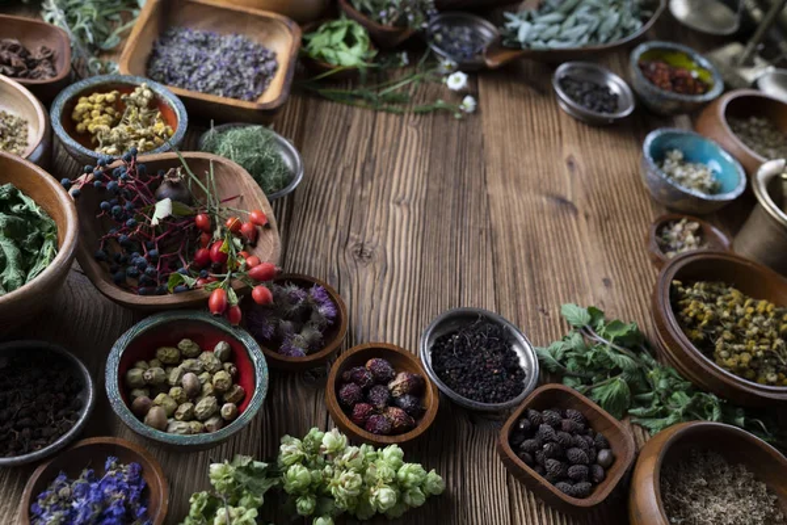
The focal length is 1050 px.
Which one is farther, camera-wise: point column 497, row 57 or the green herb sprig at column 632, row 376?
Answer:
Point column 497, row 57.
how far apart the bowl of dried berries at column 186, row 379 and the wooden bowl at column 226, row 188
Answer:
Around 17.9 centimetres.
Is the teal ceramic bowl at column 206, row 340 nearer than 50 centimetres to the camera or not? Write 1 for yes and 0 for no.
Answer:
0
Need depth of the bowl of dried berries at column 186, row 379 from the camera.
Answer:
Around 79.1 centimetres.
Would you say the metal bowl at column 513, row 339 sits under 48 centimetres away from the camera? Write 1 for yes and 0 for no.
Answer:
0
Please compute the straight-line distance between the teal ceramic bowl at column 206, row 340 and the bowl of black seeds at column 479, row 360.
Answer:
Around 22.9 centimetres.
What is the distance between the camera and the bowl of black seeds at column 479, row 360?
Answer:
Around 88.9 centimetres.
